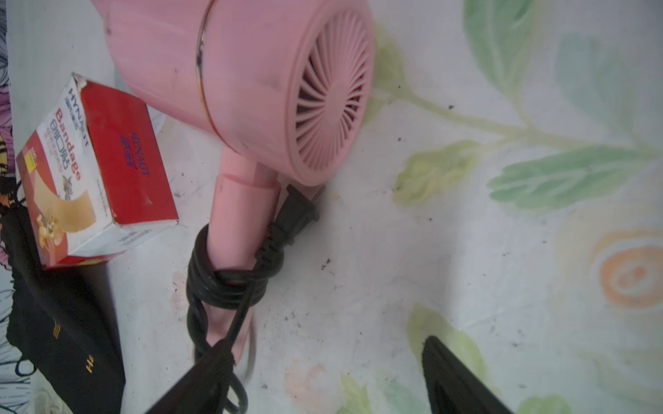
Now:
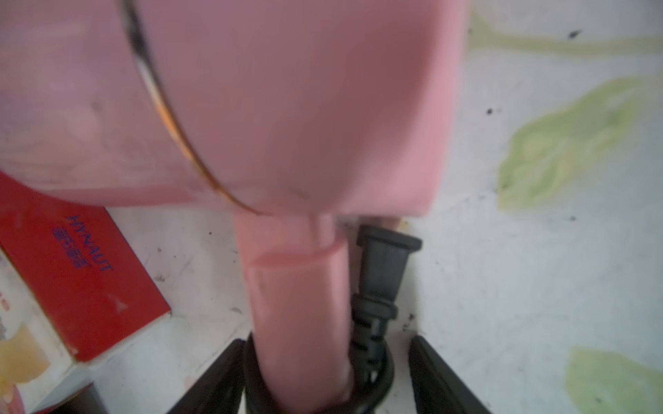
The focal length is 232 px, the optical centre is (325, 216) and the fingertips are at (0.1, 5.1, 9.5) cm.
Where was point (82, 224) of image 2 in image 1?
[138, 139]
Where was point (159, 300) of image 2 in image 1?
[172, 209]
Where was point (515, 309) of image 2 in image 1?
[388, 270]
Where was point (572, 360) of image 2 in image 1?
[414, 312]
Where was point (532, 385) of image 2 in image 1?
[388, 324]
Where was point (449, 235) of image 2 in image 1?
[361, 211]
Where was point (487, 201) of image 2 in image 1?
[386, 195]
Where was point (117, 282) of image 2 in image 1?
[149, 185]
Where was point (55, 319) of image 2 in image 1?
[108, 192]
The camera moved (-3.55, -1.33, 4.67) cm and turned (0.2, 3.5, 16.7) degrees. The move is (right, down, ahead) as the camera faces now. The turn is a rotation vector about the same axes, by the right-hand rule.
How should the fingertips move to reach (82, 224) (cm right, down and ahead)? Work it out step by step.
Same point in image 1: (138, 139)
Lens distortion: small, but non-square pixels can throw off triangulation
Depth ~ 12.5 cm
Right of the camera = (x - centre x) * depth / focal length = (82 - 325) * 12.5 / 232 = -13.1 cm
Down from the camera = (y - centre y) * depth / focal length = (224 - 216) * 12.5 / 232 = 0.4 cm
Offset = (right, down, depth) - fingertips = (-13.1, 0.4, 12.5) - (0.1, 5.1, 9.5) = (-13.2, -4.7, 3.0) cm
Between the fingers? no
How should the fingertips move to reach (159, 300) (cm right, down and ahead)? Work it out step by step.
Same point in image 1: (172, 209)
Lens distortion: small, but non-square pixels can throw off triangulation
Depth ~ 13.4 cm
Right of the camera ~ -9.6 cm
Down from the camera ~ 4.5 cm
Offset = (right, down, depth) - fingertips = (-9.6, 4.5, 13.4) - (0.1, 5.1, 9.5) = (-9.7, -0.6, 3.9) cm
Between the fingers? no
